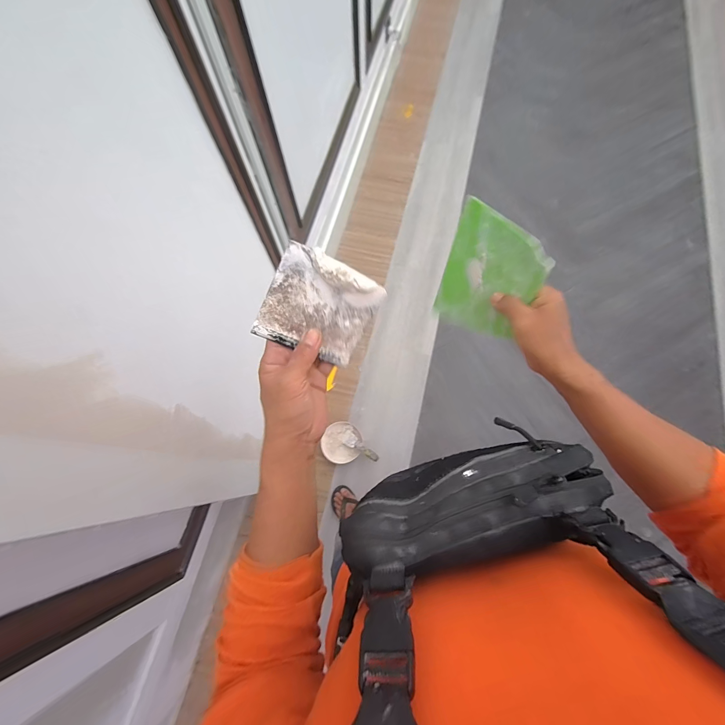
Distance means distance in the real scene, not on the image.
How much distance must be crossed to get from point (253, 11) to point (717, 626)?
142.2 cm

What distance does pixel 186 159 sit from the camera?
55.2 centimetres

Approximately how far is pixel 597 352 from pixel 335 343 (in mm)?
1701

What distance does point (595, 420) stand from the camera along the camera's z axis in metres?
0.378

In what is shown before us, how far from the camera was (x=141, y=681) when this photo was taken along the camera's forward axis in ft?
2.901

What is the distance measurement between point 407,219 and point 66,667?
6.716ft

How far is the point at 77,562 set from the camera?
74.3 centimetres

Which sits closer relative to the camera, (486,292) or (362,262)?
(486,292)

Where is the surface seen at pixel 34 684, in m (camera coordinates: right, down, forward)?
(-0.624, 0.612, 0.624)

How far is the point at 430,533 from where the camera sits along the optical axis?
26.6cm

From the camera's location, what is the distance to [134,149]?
0.497 meters

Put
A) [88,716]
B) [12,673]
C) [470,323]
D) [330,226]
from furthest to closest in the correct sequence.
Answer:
[330,226] > [88,716] > [12,673] > [470,323]

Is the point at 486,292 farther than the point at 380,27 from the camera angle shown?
No

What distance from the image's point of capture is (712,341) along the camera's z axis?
151.2cm

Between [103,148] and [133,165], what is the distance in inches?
1.46

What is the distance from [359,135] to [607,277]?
1403 mm

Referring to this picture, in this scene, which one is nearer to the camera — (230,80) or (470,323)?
(470,323)

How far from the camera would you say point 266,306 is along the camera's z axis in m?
0.327

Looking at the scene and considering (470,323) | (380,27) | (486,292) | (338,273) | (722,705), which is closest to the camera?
(722,705)

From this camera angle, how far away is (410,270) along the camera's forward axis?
1.691 meters

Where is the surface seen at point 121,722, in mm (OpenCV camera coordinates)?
(-617, 923, 841)

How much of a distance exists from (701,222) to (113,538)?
2860mm

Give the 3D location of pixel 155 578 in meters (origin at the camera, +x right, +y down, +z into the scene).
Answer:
(-0.592, 0.619, 0.939)
